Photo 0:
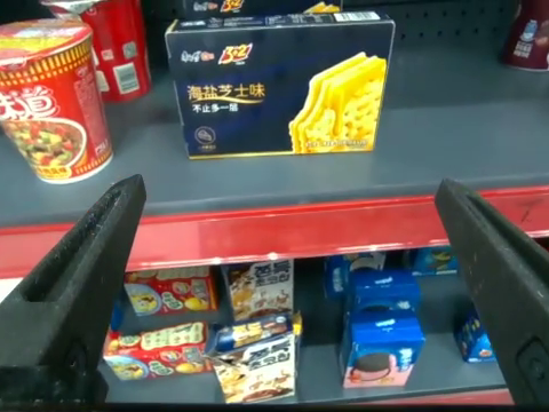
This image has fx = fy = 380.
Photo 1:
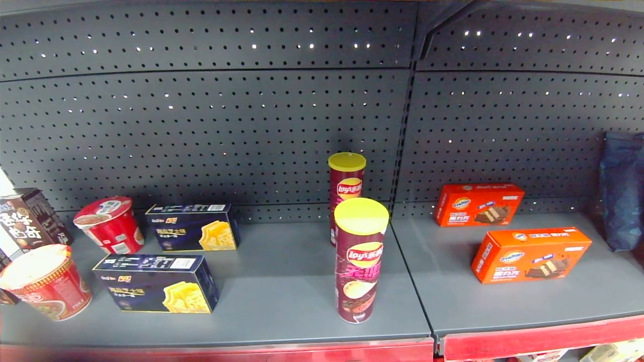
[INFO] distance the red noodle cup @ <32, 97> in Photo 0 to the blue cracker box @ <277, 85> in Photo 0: 17 cm
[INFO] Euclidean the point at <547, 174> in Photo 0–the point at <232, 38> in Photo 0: 26 cm
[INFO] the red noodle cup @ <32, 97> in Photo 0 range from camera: 25 cm
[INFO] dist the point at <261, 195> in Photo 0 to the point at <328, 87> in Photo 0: 10 cm
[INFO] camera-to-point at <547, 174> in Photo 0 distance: 31 cm
